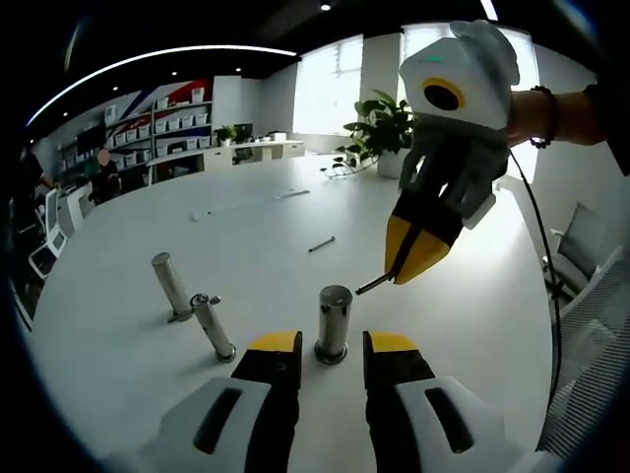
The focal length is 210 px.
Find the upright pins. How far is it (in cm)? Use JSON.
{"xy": [334, 319], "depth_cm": 11.8}
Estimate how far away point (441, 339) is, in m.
0.157
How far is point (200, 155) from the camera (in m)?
2.292
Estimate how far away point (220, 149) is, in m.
2.317
